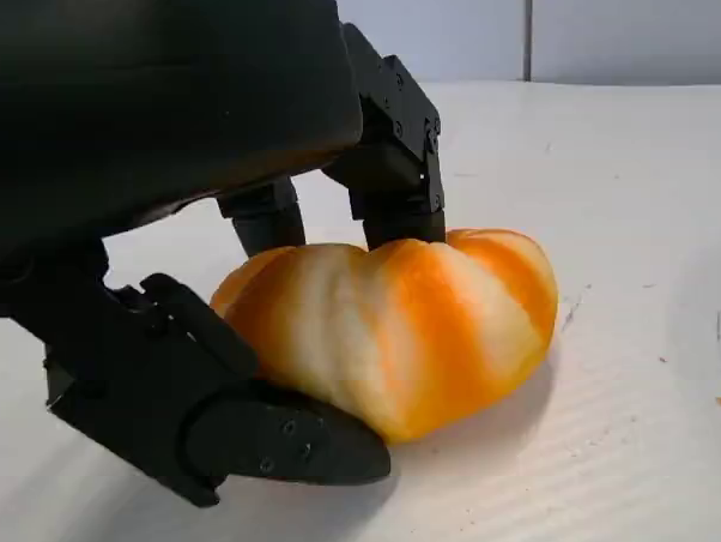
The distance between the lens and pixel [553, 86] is 16.1 in.
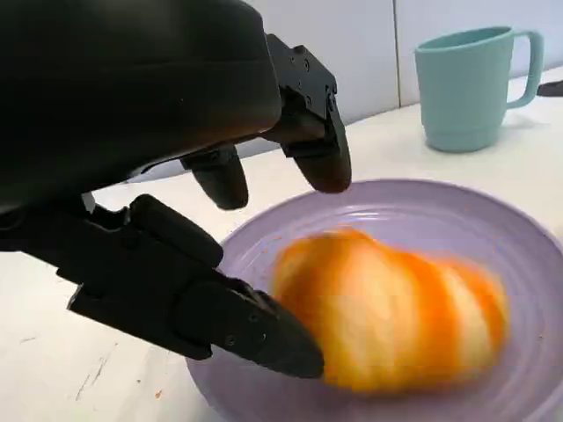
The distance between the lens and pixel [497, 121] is 12.4 in.
